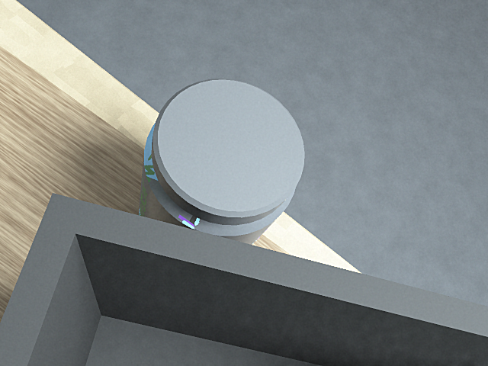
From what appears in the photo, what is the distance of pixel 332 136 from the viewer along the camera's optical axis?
1259 millimetres

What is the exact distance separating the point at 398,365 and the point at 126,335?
0.149 m

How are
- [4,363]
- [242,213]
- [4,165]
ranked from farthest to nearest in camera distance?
[4,165]
[242,213]
[4,363]

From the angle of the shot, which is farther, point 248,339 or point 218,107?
point 248,339

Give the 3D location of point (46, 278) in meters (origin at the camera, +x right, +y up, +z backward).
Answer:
(-0.049, -0.024, -0.115)

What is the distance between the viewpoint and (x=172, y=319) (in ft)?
0.750

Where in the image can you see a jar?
[221, 160]

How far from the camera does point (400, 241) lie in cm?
118.4

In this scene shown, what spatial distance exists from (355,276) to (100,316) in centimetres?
17.9

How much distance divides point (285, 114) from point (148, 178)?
2.81 inches

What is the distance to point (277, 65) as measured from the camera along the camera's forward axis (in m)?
1.307

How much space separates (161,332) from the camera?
0.275m

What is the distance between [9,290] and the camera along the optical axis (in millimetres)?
267

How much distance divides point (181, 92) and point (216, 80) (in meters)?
0.019

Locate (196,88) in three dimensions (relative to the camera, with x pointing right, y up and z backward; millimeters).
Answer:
(-22, 44, -217)

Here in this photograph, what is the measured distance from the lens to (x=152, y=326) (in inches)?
10.73

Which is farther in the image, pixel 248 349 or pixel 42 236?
pixel 248 349

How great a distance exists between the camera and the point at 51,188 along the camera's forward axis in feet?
0.967
